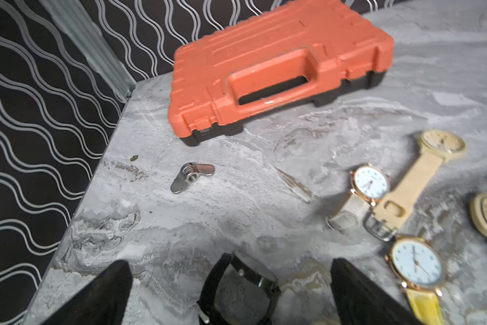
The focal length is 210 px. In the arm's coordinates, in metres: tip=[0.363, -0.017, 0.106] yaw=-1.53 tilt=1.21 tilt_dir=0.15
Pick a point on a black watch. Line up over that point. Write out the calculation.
Black watch: pixel (237, 303)
Spot straight below the gripper: (268, 306)
Offset right in the image: about -0.026 m
Offset up in the image: about 0.003 m
Image right, in the arm's axes = (cos(yaw), sin(yaw)) = (cos(-1.53), sin(-1.53)) = (0.041, -0.999)
Image up, in the arm's axes = (-sin(yaw), cos(yaw)) = (0.999, 0.041)
Move = offset right * image right + offset up * image up = -0.026 * (0.041, -0.999) + 0.003 * (0.999, 0.041) = (0.002, 0.026) m
New position = tip + move = (0.363, -0.017) + (0.002, 0.026) = (0.365, 0.009) m
Distance to move = sqrt(0.002^2 + 0.026^2) = 0.026 m
Already lined up (within 0.02 m)? 0.026 >= 0.02, so no
